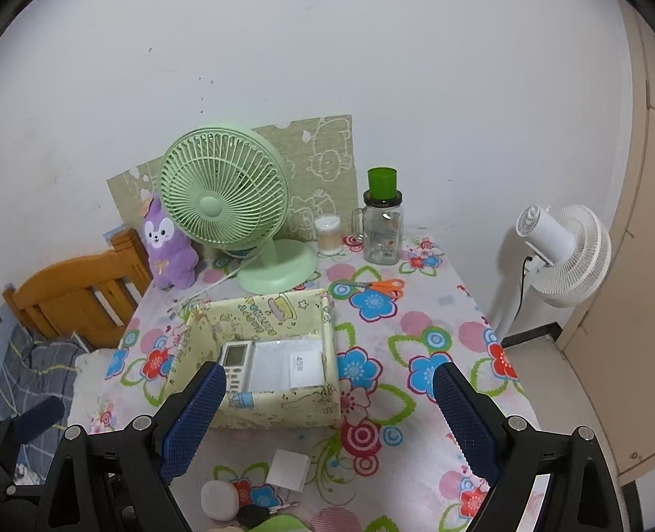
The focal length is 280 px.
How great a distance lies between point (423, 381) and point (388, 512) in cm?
18.2

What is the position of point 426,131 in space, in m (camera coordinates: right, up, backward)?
(0.216, 0.304, -0.534)

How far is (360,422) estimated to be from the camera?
0.987 ft

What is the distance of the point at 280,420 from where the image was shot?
0.277 meters

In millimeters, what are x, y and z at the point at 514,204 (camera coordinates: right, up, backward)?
(533, 190, -650)

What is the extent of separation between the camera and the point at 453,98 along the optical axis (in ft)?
1.597

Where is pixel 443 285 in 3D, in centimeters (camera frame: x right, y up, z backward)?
(21.5, -3.4, -48.1)

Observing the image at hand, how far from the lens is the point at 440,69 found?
0.448 m

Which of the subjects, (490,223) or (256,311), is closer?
(256,311)

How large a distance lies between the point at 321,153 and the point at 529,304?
1.038m

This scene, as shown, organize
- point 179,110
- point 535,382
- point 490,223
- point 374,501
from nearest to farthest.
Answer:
point 374,501 < point 179,110 < point 490,223 < point 535,382

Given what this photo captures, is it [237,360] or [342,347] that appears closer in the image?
[237,360]

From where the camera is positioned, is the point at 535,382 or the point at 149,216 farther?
the point at 535,382

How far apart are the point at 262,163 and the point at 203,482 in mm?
428

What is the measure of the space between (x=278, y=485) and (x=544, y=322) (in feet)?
4.619

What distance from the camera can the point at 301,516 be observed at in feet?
0.684

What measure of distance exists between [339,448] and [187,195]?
394mm

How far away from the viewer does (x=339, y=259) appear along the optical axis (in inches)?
23.06

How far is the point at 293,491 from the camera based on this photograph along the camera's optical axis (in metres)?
0.235

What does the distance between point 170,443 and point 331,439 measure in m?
0.282

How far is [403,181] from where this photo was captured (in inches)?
23.81

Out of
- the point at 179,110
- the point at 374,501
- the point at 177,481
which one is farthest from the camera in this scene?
the point at 179,110

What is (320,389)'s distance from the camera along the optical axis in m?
0.246
